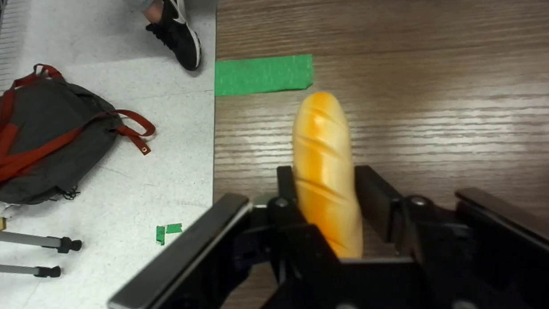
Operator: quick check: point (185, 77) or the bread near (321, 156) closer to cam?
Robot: The bread near (321, 156) is closer to the camera.
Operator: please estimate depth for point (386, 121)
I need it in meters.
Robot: Close to 0.192 m.
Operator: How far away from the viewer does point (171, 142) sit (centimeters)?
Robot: Roughly 96.5 cm.
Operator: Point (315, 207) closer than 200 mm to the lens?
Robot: Yes
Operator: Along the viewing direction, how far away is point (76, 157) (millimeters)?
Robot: It's roughly 900 mm from the lens.
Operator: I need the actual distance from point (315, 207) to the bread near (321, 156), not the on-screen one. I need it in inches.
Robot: Around 0.9 in, point to point.
